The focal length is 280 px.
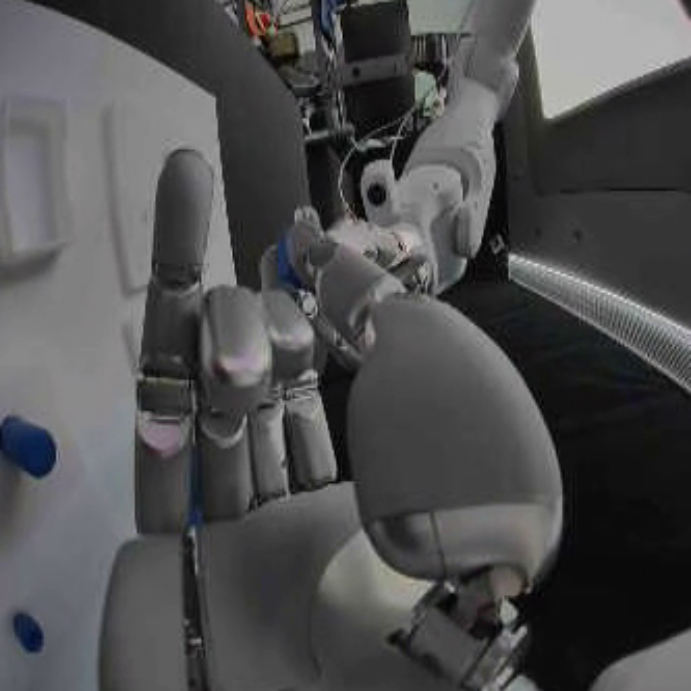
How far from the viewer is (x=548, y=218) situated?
2095 millimetres

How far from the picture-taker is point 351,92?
1.079 meters

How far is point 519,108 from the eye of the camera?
6.805 feet

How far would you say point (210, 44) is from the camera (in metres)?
0.242

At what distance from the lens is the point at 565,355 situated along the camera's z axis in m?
1.487

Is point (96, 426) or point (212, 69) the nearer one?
point (96, 426)

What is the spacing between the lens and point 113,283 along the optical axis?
0.484 feet

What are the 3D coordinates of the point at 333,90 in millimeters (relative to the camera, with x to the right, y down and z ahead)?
(-51, -913, 1051)

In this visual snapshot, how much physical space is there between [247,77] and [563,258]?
2675 millimetres

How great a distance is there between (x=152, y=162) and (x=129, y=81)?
0.059 metres

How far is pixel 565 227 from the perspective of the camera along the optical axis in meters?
1.884

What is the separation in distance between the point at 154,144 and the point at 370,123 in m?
1.286

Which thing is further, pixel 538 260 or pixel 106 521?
pixel 538 260

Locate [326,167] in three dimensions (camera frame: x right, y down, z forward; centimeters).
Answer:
(-10.0, -78.4, 141.6)

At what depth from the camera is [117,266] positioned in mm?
151

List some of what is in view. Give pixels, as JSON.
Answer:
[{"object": "blue peg", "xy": [25, 443]}]

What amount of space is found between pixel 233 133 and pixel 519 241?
3275 millimetres

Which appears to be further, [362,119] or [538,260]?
[538,260]
